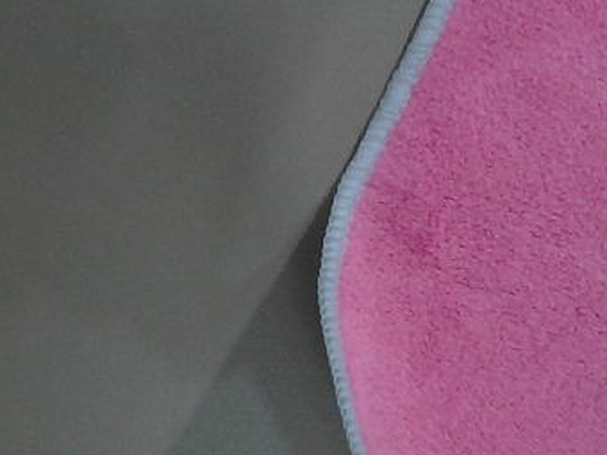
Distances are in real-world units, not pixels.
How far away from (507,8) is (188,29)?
8.8 centimetres

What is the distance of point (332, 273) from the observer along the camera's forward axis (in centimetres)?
22.6

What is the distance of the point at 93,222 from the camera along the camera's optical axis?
212 millimetres

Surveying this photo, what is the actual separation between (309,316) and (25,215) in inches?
3.09

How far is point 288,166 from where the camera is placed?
0.221 meters

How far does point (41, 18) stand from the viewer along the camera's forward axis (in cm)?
20.1

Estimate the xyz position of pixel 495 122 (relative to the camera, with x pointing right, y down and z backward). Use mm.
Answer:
(53, -29, -228)

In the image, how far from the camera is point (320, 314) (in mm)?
230

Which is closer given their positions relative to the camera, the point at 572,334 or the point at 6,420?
the point at 6,420

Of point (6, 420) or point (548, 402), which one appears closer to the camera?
point (6, 420)

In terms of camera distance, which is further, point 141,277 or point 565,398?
point 565,398

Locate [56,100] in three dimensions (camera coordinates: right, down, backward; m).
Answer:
(-0.060, -0.031, -0.205)

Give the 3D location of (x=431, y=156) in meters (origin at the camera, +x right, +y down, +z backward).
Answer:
(0.035, -0.020, -0.226)

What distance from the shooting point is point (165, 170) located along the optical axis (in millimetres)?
214

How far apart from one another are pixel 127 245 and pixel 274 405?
6.1cm

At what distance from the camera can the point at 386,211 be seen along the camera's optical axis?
0.227 metres

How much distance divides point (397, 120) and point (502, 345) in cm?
7.1

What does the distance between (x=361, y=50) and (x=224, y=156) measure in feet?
0.152

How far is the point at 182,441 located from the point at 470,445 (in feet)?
0.268

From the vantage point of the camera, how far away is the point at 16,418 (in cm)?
21.7

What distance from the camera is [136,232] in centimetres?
21.5
